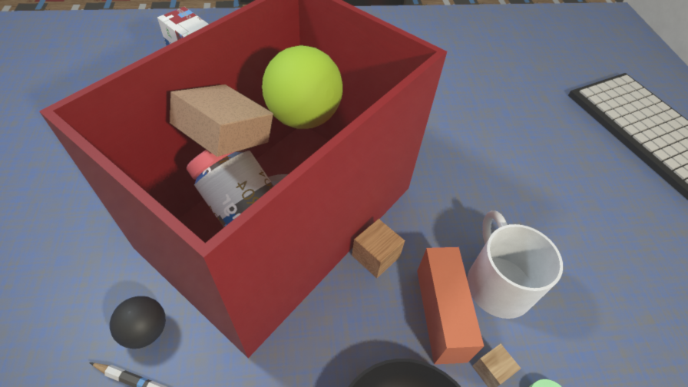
What distance is the box at (x=219, y=118) from the camera at (centimetres)?
Answer:
38.1 cm
What distance is the block at (x=448, y=306) from the camera at (centimetres)?
Answer:
43.2 cm
What distance is the mug at (x=517, y=263) from the camera at (centimetres)?
Answer:
52.1 cm
What distance is the cube at (x=377, y=248) from the camera at (centimetres)?
Answer:
48.5 cm
What distance is pixel (x=537, y=256) from the camera at (centimetres)?
Answer:
48.7 cm
What distance is pixel (x=559, y=203) from the camera at (centimetres)?
Answer:
59.0 cm
Pixel (x=679, y=171) is how far from the camera (centimetres)?
Answer:
61.5 cm
